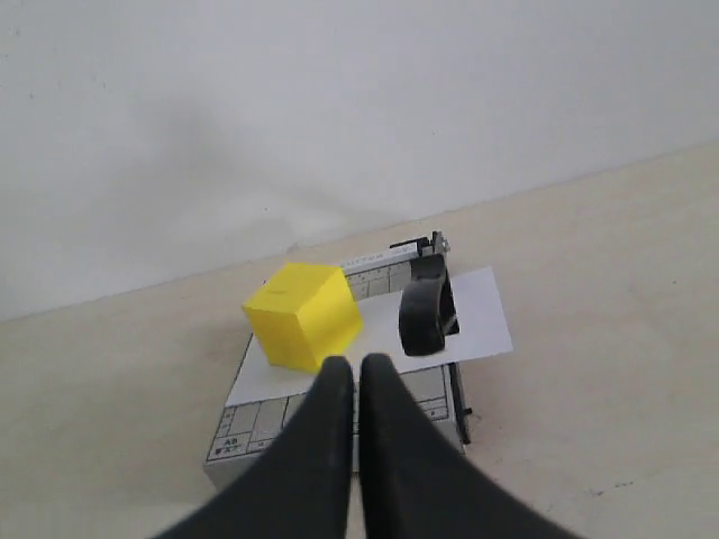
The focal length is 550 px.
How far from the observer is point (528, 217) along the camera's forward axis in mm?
602

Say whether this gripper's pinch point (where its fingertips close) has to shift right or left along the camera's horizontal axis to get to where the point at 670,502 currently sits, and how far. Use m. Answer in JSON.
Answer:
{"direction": "right", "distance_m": 0.170}

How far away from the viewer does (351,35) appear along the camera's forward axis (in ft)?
1.883

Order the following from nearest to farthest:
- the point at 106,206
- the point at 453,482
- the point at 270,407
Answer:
the point at 453,482, the point at 270,407, the point at 106,206

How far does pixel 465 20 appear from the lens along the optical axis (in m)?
0.561

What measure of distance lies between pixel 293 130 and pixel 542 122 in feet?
0.903

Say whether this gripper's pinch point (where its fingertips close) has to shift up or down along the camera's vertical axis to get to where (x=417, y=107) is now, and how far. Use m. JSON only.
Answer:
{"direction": "up", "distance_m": 0.184}

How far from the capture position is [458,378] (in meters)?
0.389

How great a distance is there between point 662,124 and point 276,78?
419 millimetres

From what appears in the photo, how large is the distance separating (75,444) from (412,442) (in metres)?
0.523

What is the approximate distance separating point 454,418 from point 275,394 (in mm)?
142

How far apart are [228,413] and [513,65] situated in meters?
0.439

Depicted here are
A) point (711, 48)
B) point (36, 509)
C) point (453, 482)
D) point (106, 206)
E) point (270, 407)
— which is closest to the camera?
point (453, 482)

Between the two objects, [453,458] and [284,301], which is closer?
[453,458]

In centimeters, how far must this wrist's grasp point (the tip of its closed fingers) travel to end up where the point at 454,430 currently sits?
25.5

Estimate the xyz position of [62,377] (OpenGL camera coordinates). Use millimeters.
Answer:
(-327, -146, -618)

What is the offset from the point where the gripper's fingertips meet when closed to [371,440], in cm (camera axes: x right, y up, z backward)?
(0.3, 0.0, 2.9)

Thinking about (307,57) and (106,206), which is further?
(106,206)

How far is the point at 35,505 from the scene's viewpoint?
1.481 ft

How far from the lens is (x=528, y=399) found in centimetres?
39.2

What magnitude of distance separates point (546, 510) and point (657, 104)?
45.7 cm

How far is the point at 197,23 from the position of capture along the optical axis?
0.577 meters

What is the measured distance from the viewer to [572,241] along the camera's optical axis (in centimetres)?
53.6

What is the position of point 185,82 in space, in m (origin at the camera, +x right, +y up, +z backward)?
(-0.188, 0.178, -0.608)

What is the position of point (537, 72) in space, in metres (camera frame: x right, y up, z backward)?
(0.187, 0.181, -0.583)

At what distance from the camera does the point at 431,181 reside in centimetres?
65.1

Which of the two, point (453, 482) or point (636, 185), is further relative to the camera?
point (636, 185)
